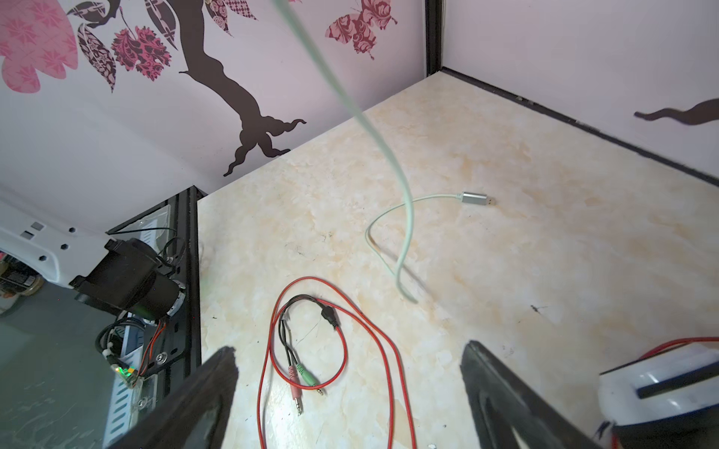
measured depth of the spot at (98, 322)	448 mm
foreground pick, the spot at (373, 406) vs the spot at (253, 53)	the spot at (373, 406)
Euclidean the spot at (89, 373)–the spot at (373, 406)	442 mm
range the spot at (306, 221) to the spot at (98, 322)	403 mm
farther of the spot at (436, 159) and the spot at (432, 317)	the spot at (436, 159)
camera-to-spot at (306, 221) distance	472 mm
sensor-to-spot at (89, 373) distance	389 mm
